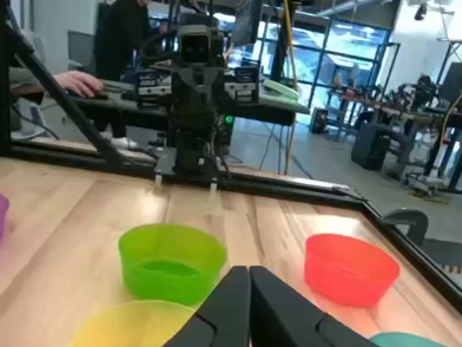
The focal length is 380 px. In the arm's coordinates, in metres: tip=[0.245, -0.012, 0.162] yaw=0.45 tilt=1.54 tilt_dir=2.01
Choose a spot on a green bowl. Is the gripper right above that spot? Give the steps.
Green bowl: pixel (171, 262)
Where the gripper would land: below the picture
Offset right in the picture ~ -0.033 m
Offset up in the picture ~ 0.324 m
Picture right, in the arm's axes = (cos(yaw), sin(yaw)) = (cos(0.45), sin(0.45)) = (0.900, 0.435)
Picture up, in the arm's axes = (-sin(yaw), cos(yaw)) = (-0.435, 0.900)
Move = offset right * picture right + offset up * picture up = -0.033 * (0.900, 0.435) + 0.324 * (-0.435, 0.900) = (-0.171, 0.277) m
New position = tip + move = (0.245, -0.012) + (-0.171, 0.277) = (0.074, 0.265) m
Length of the move = sqrt((-0.171)**2 + 0.277**2) = 0.326 m
Lined up (within 0.02 m)? 0.326 >= 0.02, so no
